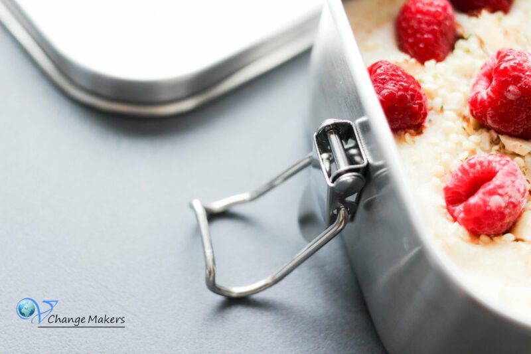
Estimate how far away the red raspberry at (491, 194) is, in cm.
27.3
